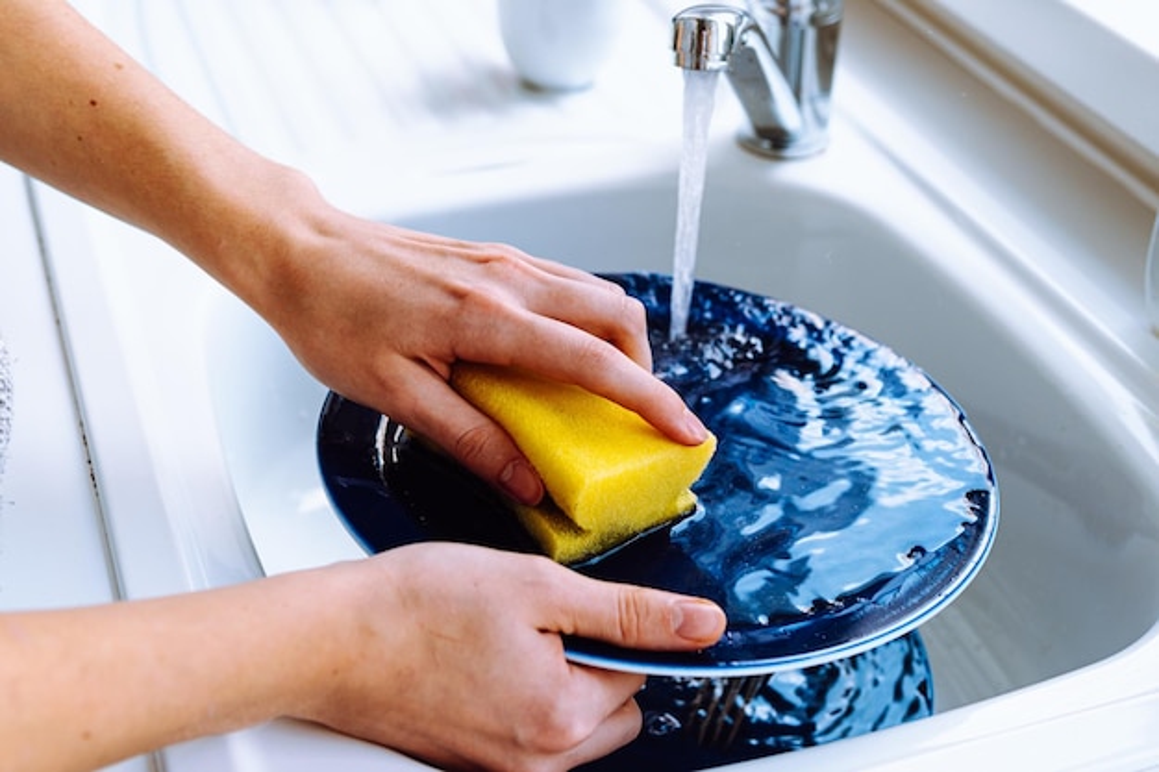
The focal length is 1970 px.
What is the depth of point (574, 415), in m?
0.734
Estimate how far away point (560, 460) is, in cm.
70.8
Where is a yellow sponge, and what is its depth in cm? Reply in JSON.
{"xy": [585, 460], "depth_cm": 70.7}
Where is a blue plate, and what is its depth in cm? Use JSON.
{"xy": [774, 491], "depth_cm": 77.4}
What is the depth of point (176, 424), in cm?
80.8
